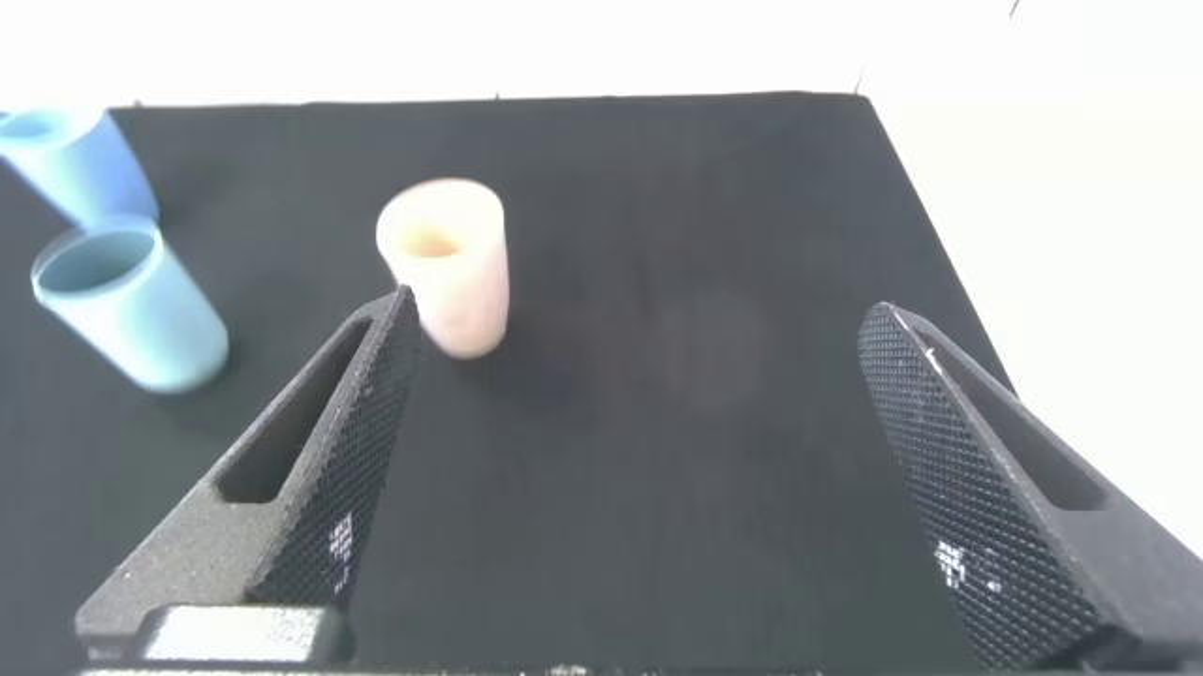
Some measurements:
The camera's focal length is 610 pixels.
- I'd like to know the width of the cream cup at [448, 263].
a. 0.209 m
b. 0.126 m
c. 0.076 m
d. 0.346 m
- c.
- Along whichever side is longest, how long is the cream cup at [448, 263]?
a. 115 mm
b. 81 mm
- a.
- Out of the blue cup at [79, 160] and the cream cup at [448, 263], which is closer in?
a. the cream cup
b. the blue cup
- a.
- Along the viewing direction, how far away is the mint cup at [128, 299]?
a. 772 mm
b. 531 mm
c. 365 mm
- c.
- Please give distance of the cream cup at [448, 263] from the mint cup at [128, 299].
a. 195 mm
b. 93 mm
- a.
